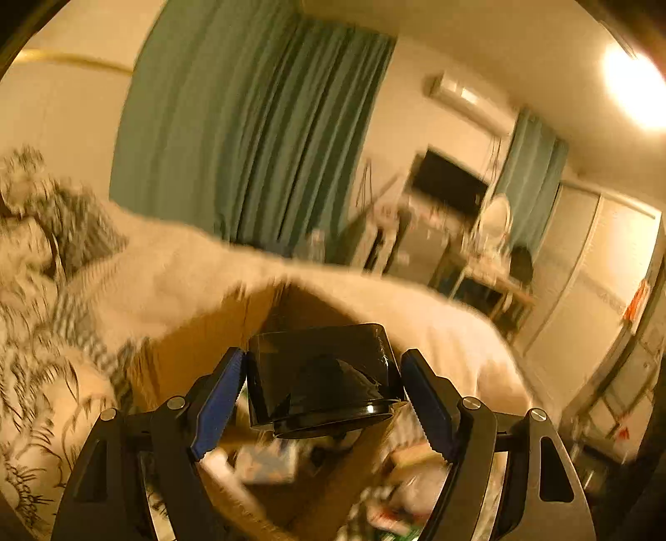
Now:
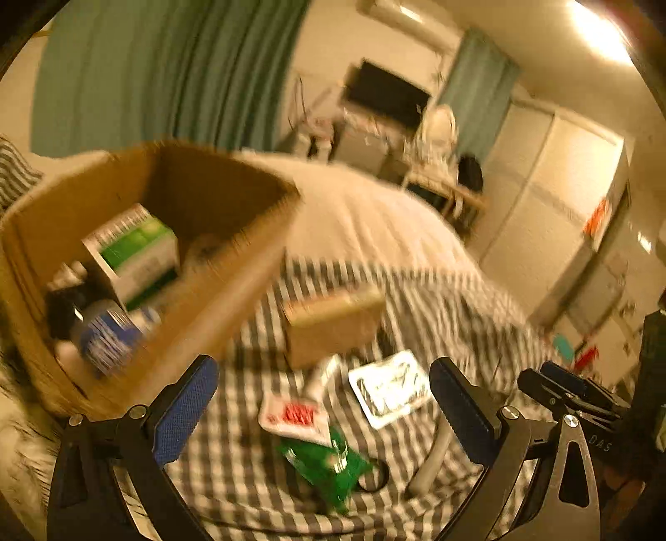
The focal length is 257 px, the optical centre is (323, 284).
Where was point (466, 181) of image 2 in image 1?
[517, 272]
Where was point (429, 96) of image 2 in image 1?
[487, 186]
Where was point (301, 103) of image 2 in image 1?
[369, 189]
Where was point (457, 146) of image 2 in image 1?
[511, 236]
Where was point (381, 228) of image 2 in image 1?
[453, 358]
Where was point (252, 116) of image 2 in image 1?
[321, 197]
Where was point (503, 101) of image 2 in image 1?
[553, 185]
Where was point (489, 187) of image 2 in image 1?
[538, 277]
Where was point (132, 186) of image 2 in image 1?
[256, 316]
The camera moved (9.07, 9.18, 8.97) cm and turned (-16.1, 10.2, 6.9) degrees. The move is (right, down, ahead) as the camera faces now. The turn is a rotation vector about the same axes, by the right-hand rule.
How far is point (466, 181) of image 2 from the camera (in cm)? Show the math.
In image 1: (517, 272)
Lens distortion: too large to triangulate
Estimated depth ≈ 217.0 cm
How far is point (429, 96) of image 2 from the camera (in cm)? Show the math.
In image 1: (487, 186)
Lens distortion: too large to triangulate
Estimated depth ≈ 175.0 cm
